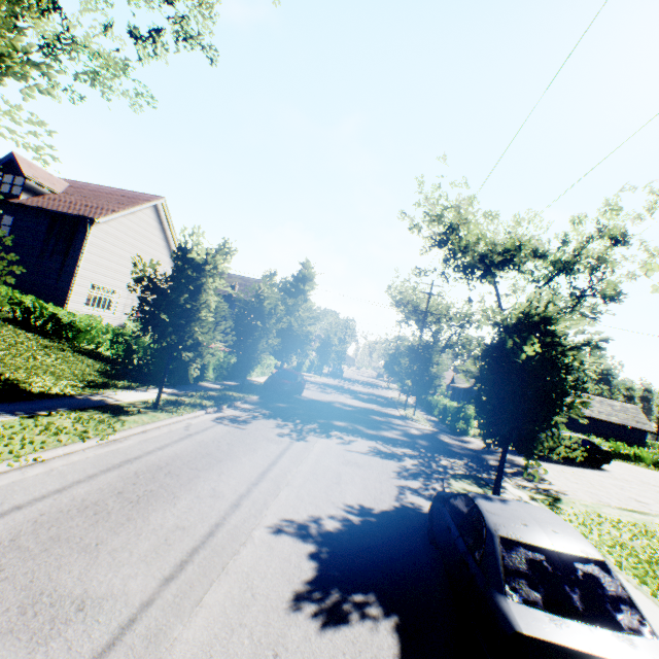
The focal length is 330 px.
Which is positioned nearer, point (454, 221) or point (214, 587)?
point (214, 587)

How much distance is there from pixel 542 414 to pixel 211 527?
7.78 m

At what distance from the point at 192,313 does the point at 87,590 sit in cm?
868

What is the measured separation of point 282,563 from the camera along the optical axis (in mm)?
5082

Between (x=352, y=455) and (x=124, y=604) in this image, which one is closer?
(x=124, y=604)

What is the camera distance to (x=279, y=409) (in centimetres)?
1692

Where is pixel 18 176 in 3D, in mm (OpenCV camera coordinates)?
(-22436, -11014, 23734)

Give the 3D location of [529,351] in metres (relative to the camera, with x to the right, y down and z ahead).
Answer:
(4.88, 0.54, 8.02)

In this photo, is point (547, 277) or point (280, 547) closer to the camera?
point (280, 547)

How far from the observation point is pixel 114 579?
13.3 ft

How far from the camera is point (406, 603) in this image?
4.87 metres

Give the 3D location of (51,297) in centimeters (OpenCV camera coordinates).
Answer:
(-1857, -217, 2205)

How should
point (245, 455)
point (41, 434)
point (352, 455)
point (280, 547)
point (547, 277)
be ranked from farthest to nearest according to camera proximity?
point (547, 277) > point (352, 455) > point (245, 455) > point (41, 434) > point (280, 547)

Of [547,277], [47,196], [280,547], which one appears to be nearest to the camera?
[280,547]

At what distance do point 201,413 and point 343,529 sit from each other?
305 inches

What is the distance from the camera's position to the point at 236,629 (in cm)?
376

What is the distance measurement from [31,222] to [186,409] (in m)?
21.5

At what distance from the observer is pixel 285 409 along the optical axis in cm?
1730

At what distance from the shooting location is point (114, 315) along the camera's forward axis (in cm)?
2578

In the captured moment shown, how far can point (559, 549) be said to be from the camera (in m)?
4.16

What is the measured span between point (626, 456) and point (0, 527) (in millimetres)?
39898

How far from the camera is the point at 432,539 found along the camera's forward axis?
6.66 meters

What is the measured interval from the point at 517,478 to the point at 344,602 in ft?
41.7
